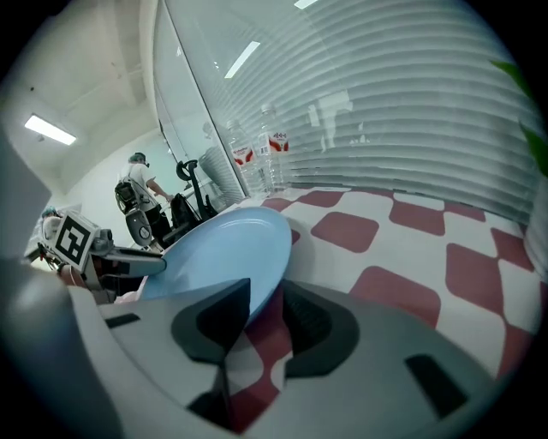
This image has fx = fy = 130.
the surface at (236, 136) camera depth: 12 inches.
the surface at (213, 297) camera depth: 3 inches.
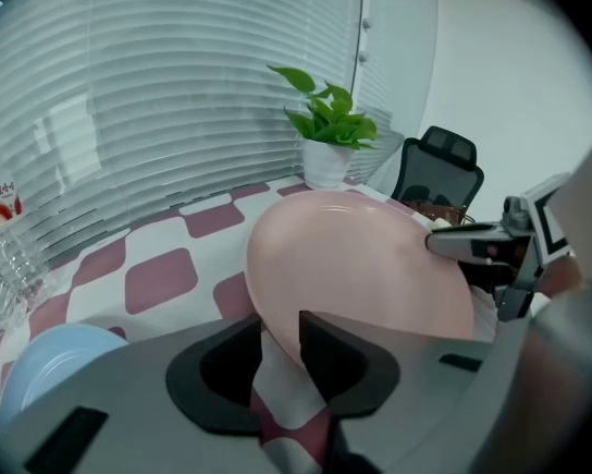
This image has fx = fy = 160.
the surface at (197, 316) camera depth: 5 inches.
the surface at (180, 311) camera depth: 5 inches.
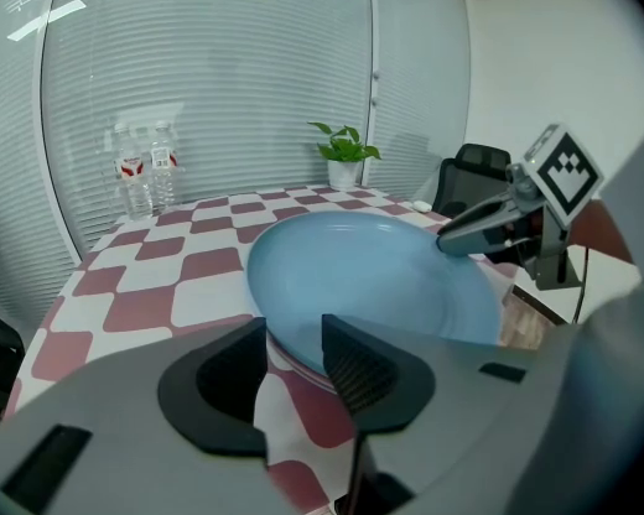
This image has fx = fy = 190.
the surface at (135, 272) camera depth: 7 inches.
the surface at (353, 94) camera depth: 21 inches.
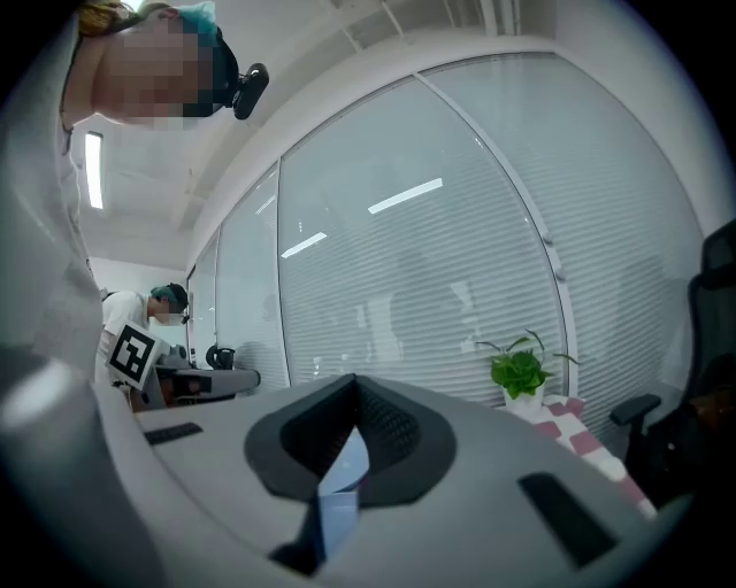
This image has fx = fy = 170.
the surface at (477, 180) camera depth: 18 inches.
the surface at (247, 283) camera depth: 41 inches.
